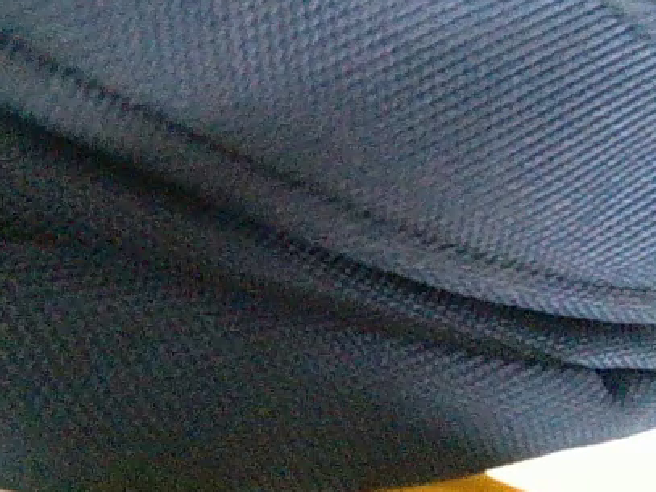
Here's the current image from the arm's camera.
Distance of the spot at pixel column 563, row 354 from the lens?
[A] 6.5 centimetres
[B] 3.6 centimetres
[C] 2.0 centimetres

[A] 6.5 centimetres

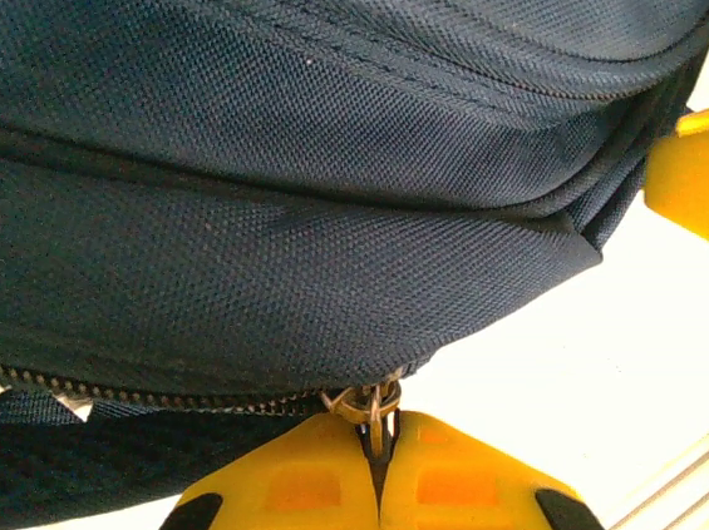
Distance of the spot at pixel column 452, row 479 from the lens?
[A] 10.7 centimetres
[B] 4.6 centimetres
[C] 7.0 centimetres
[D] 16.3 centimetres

[C] 7.0 centimetres

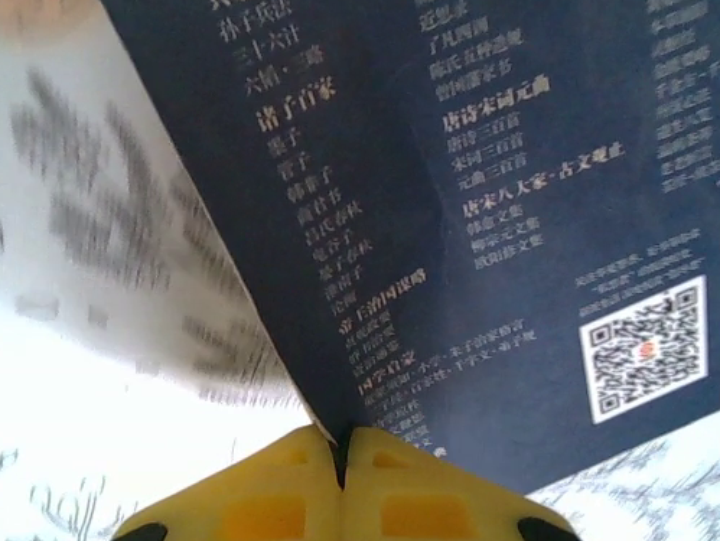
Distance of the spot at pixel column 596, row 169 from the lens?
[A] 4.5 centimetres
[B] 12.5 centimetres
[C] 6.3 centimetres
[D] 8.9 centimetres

[D] 8.9 centimetres

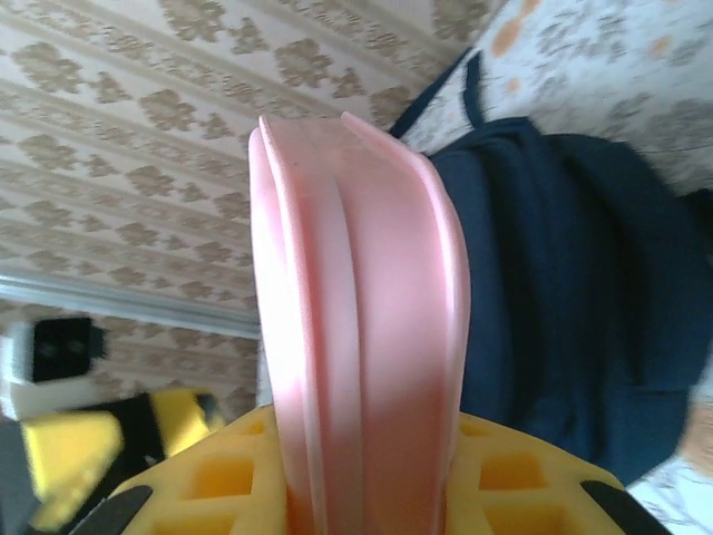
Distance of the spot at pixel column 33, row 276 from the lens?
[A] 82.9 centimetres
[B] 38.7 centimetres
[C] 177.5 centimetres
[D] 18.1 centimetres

[A] 82.9 centimetres

